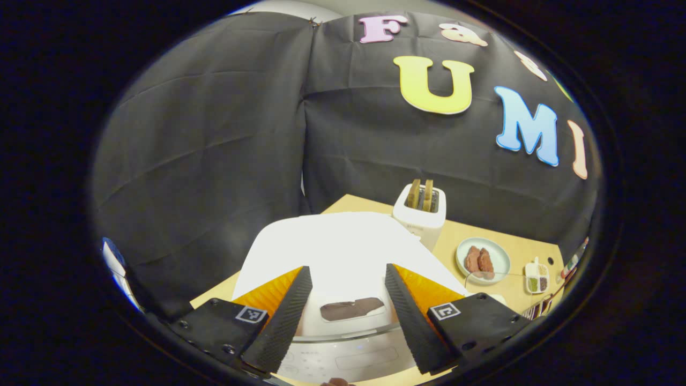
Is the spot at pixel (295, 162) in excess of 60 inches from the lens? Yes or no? no
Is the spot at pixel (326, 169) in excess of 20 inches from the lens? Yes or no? yes
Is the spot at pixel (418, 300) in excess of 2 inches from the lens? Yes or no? yes
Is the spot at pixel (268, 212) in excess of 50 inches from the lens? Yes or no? no
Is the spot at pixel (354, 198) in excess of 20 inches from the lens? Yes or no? yes
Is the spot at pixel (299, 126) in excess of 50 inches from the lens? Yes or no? no
